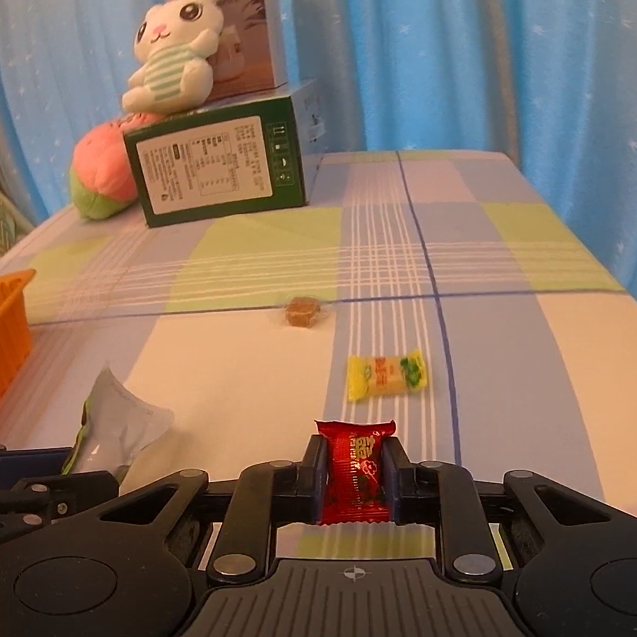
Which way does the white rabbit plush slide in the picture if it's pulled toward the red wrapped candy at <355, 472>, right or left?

right

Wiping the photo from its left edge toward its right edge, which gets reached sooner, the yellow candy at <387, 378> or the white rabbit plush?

the white rabbit plush

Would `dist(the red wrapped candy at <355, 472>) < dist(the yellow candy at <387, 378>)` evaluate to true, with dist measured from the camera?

yes

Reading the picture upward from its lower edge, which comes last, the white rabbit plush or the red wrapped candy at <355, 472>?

the white rabbit plush

